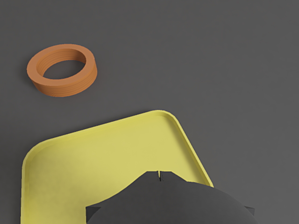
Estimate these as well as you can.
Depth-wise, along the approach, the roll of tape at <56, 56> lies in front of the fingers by 215 mm.
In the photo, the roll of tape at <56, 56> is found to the left of the gripper.
